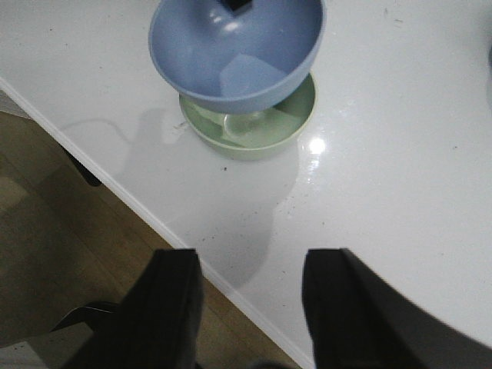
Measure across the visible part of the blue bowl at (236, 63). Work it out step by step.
Real span: about 12.4 cm
Edges: (151, 56), (314, 56)
Span in the image = 314 - 151 = 163 px
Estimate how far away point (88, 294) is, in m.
1.037
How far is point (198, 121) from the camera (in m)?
0.378
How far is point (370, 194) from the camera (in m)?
0.377
